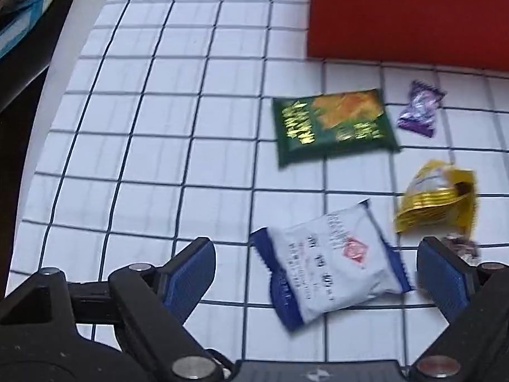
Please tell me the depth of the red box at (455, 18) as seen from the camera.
29.3 cm
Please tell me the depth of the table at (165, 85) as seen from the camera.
31.1 cm
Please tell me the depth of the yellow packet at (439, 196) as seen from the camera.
24.0 cm
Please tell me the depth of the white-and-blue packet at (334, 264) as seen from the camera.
23.1 cm
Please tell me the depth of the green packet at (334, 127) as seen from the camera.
28.8 cm
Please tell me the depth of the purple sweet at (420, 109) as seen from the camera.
30.7 cm
